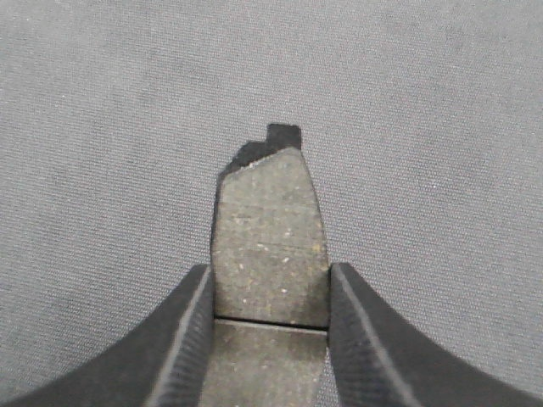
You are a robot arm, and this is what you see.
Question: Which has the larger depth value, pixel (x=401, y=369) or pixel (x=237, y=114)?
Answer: The farther one is pixel (x=237, y=114).

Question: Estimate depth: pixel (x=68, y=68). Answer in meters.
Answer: Approximately 0.329 m.

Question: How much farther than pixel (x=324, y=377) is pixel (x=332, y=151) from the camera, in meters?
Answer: Pixel (x=332, y=151) is 0.042 m farther back.

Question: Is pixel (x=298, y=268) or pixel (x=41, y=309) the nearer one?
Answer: Pixel (x=298, y=268) is closest.

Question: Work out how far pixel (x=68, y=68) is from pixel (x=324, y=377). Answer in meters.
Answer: They're about 0.292 m apart.

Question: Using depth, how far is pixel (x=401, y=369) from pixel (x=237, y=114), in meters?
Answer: I'd say 0.259 m.

